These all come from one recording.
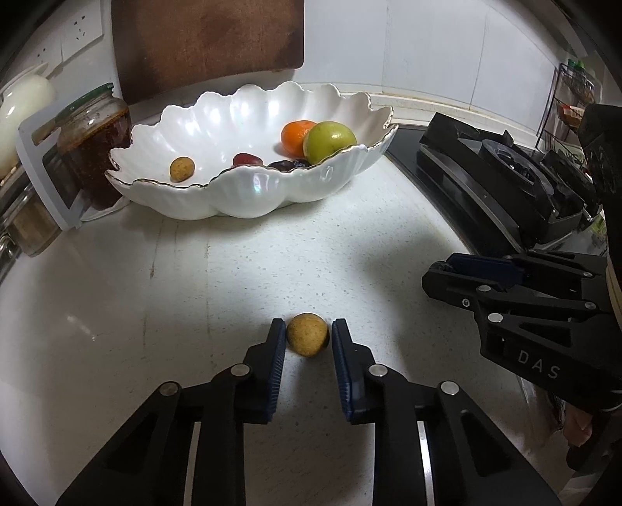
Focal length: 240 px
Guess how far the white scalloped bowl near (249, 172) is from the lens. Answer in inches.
Roughly 4.3 in
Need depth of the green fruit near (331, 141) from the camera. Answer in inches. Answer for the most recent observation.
Roughly 7.0 in
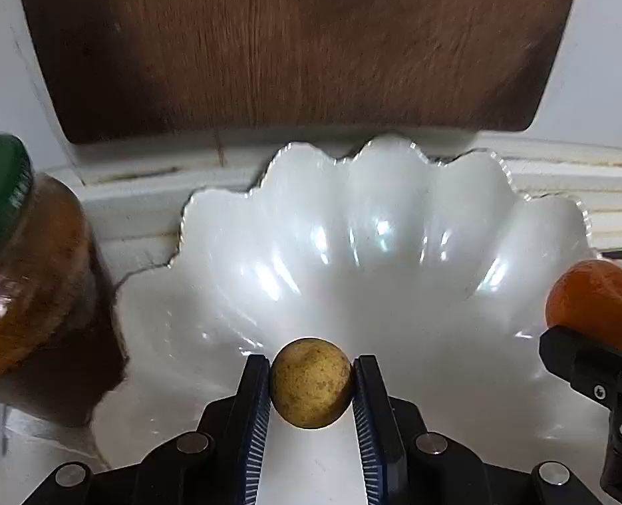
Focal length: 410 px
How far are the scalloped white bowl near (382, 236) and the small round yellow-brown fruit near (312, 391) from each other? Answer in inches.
Roughly 6.3 in
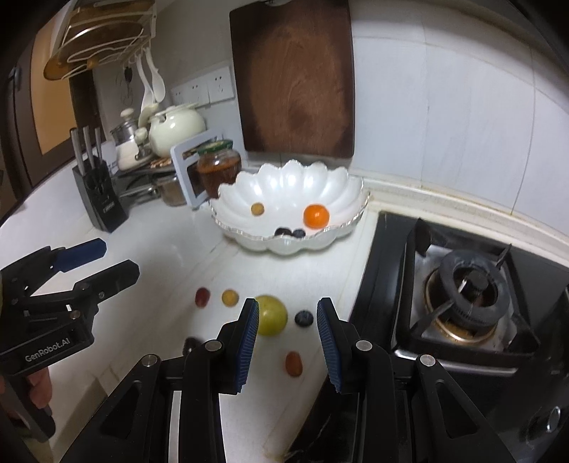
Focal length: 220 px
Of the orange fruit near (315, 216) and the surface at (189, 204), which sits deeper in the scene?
The surface at (189, 204)
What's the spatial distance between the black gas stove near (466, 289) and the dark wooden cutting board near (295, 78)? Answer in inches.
Roughly 18.0 in
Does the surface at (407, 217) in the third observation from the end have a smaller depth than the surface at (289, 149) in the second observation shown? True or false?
True
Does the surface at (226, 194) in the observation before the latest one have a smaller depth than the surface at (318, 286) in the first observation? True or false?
False
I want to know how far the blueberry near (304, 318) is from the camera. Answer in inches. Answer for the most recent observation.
Roughly 9.6 in
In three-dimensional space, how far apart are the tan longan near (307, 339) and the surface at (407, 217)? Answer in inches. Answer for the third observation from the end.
Roughly 5.6 in
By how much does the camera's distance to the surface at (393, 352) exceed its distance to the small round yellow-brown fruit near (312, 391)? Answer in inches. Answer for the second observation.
Roughly 4.5 in
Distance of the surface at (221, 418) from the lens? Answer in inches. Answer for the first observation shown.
Roughly 2.1 in
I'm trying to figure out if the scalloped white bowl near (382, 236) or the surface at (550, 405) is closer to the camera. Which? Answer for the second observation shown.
The surface at (550, 405)
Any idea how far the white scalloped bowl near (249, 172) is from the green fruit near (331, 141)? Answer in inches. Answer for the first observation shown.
Roughly 4.0 in
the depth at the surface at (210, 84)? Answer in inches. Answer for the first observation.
Roughly 10.3 in
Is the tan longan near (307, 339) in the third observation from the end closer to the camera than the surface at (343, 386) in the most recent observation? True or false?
False
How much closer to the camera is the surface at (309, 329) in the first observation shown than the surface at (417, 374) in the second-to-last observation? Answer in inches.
3.9 in
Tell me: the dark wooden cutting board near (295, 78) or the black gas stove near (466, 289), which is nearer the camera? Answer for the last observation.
The black gas stove
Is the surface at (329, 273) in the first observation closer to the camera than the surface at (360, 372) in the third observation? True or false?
False
